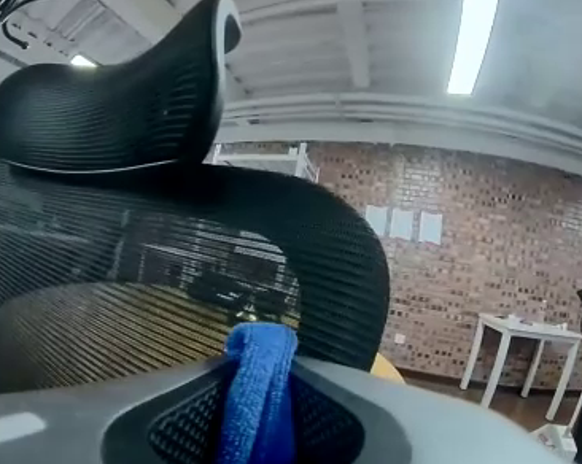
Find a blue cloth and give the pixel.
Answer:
(256,385)

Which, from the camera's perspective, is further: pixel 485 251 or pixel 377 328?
pixel 485 251

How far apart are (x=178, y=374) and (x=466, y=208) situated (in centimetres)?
287.3

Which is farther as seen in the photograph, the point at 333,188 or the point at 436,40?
the point at 333,188

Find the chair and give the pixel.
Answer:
[67,247]

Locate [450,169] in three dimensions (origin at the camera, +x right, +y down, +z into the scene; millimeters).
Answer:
(1722, -669, 2339)

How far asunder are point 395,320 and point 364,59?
246.2 centimetres

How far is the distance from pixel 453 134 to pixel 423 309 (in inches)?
72.62

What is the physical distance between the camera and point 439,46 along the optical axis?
1.62 m

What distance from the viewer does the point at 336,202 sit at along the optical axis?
5.13 inches

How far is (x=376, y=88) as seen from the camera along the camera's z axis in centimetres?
235.0

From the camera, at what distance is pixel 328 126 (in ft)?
9.06

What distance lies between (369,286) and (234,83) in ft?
10.91

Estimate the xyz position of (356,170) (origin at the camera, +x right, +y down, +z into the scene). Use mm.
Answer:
(744, -683, 2639)

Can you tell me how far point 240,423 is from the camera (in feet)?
0.23

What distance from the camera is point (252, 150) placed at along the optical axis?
3.15 metres

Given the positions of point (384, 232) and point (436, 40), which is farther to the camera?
point (384, 232)

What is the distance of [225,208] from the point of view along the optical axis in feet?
0.45

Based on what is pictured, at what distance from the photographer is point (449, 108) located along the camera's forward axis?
2.01 m
